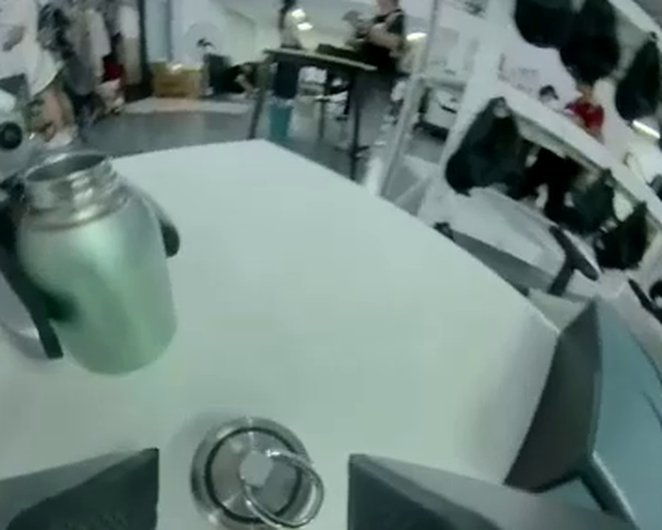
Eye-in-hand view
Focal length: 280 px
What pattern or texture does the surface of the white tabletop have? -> The white tabletop looks plain and smooth, with no pattern.
distance camera the cup located at x=93, y=281
Measure in cm. -> 8.2 cm
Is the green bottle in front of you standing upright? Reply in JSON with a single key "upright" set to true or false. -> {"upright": true}
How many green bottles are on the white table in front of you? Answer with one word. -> One
depth check: the point at x=139, y=167 vs the point at x=481, y=473, which is farther -> the point at x=139, y=167
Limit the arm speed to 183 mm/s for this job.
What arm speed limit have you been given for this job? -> The arm speed limit is 183 mm/s.
